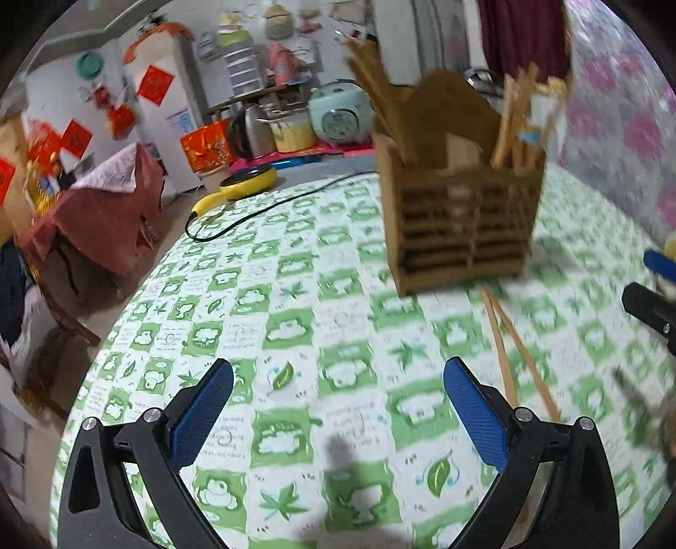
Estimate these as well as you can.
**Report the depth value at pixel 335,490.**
Pixel 335,490 is at a depth of 0.120 m.

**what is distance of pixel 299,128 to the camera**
Along the camera's viewing axis, pixel 299,128 is 0.770 m out.

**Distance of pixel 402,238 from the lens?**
Measured from the camera, pixel 402,238 is 0.198 m away.

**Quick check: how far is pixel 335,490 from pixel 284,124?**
The Euclidean distance from pixel 335,490 to pixel 284,124 measures 0.955 m.

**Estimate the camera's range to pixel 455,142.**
The distance from the camera to pixel 455,142 is 0.181 m.

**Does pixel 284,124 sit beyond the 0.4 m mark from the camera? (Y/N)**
Y

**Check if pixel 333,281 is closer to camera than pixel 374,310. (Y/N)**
N

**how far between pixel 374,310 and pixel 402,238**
The Euclidean distance from pixel 374,310 to pixel 402,238 measures 0.068 m.

